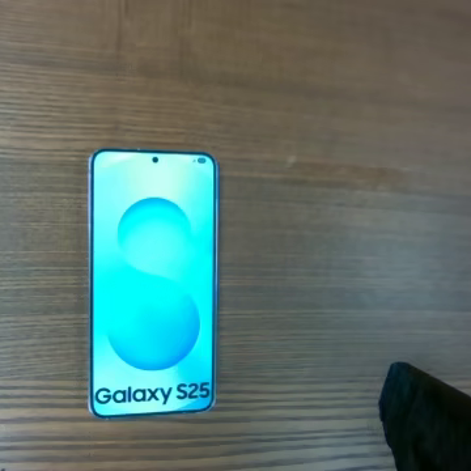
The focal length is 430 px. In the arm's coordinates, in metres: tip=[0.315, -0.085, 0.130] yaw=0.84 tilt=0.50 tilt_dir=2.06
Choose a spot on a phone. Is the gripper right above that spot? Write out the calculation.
Phone: pixel (153, 202)
Where the gripper would land: (129, 300)
Offset right in the image ≈ 0.013 m
Offset up in the image ≈ 0.053 m
Image right, in the arm's axes = (cos(yaw), sin(yaw)) = (cos(0.84), sin(0.84)) = (0.667, 0.745)
Image up, in the arm's axes = (-sin(yaw), cos(yaw)) = (-0.745, 0.667)
Move = offset right × image right + offset up × image up = 0.013 × (0.667, 0.745) + 0.053 × (-0.745, 0.667) = (-0.031, 0.045) m
Goal = tip + move = (0.315, -0.085) + (-0.031, 0.045) = (0.284, -0.040) m
Length of the move = √((-0.031)² + 0.045²) = 0.055 m
Lined up (within 0.02 m)? 0.055 ≥ 0.02, so no
